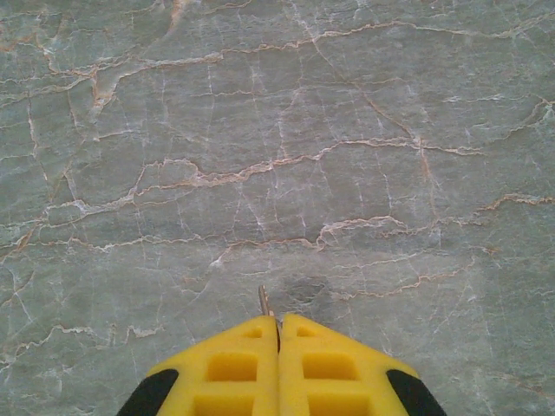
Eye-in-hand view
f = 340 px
Q1. If I'm looking through this camera, how far away is the spot at 264,13?
(a) 192 millimetres (b) 87 millimetres
A1. a

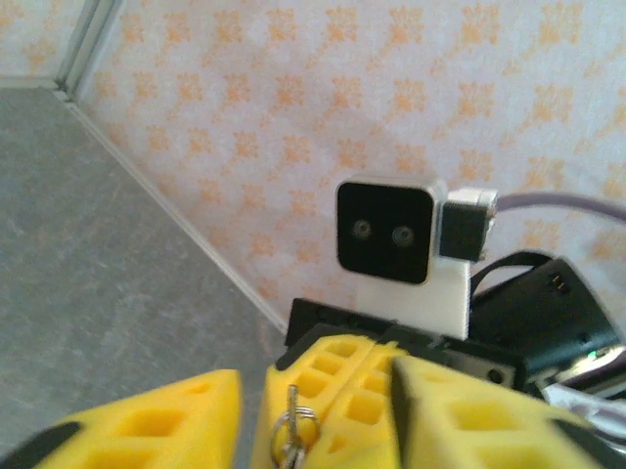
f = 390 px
Q2. If I'm looking through this camera, how far away is the spot at 296,67?
(a) 1675 millimetres (b) 602 millimetres (c) 1004 millimetres
A2. b

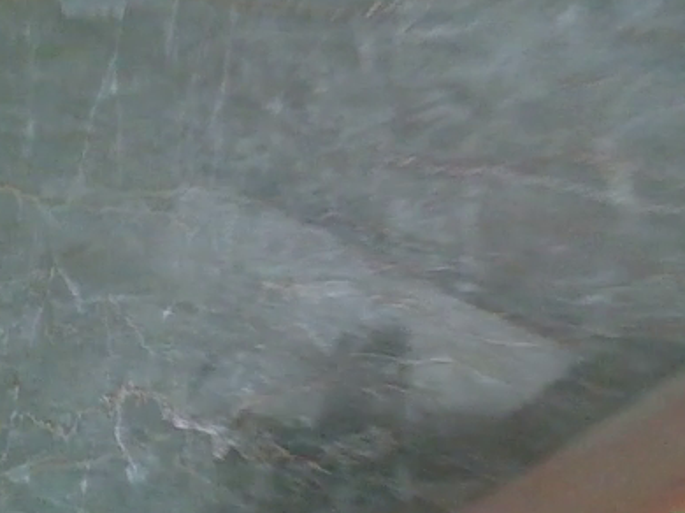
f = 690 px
Q3. If I'm looking through this camera, how far away is the spot at 663,434?
(a) 21 millimetres (b) 43 millimetres (c) 191 millimetres (d) 91 millimetres
A3. c

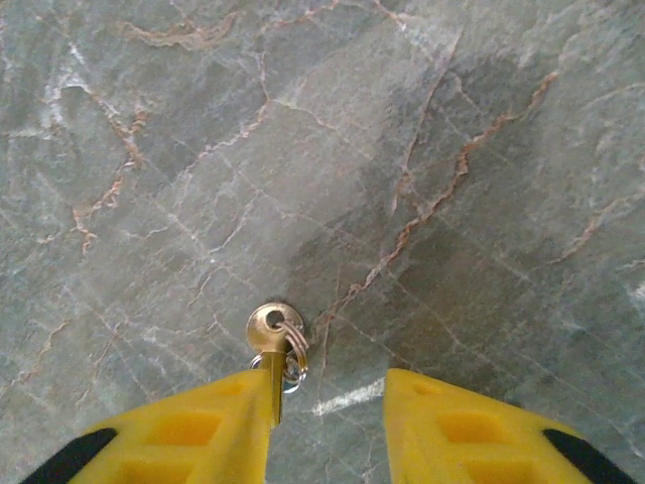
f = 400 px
Q4. If I'm looking through this camera, how far away is the spot at 395,22?
(a) 74 millimetres (b) 123 millimetres (c) 206 millimetres (d) 345 millimetres
A4. a

